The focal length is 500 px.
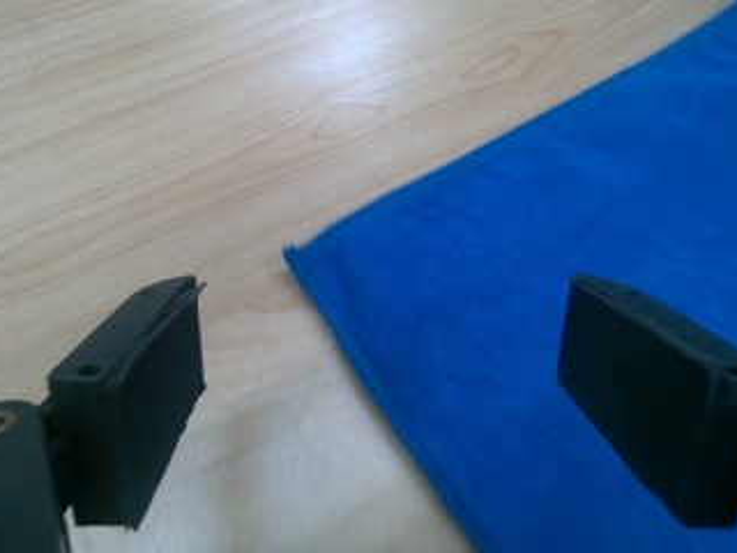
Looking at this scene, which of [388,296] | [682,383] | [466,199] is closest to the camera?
[682,383]

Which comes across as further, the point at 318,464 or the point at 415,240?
the point at 415,240

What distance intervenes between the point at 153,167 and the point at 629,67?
0.659 ft

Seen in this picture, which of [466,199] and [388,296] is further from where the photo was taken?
[466,199]

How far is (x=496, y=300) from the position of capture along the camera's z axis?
15.6 centimetres

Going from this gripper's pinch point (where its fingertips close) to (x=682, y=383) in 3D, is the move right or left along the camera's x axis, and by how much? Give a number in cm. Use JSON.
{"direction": "right", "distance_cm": 4.3}

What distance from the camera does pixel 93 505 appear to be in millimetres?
65

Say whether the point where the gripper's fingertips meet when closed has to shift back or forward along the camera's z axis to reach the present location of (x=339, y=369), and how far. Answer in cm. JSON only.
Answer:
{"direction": "forward", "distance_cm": 2.7}

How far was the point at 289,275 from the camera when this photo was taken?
0.155m

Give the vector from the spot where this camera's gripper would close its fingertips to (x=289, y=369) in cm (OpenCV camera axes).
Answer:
(-2.3, 1.9, 2.6)

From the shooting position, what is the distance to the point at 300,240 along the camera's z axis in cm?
16.2

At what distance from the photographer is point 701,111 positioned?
20.8cm

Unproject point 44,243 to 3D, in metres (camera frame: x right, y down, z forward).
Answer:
(-0.104, -0.011, 0.152)

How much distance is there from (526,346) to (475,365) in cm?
1.6

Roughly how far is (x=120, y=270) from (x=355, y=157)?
89 mm

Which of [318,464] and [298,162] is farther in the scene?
[298,162]

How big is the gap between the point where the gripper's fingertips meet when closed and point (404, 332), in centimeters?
3.6

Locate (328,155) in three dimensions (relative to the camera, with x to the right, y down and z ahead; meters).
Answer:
(-0.015, -0.044, 0.182)

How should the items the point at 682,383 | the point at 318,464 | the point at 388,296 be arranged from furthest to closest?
the point at 388,296, the point at 318,464, the point at 682,383

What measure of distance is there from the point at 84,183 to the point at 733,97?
0.829ft

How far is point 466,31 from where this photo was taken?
0.227 m

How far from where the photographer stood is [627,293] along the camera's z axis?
9.2 cm

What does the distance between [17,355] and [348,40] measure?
0.176m

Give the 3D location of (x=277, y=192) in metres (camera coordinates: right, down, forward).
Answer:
(-0.032, -0.029, 0.171)

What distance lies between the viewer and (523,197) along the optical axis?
17.8 cm

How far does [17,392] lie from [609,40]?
0.874 feet

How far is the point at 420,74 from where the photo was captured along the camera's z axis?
0.686 ft
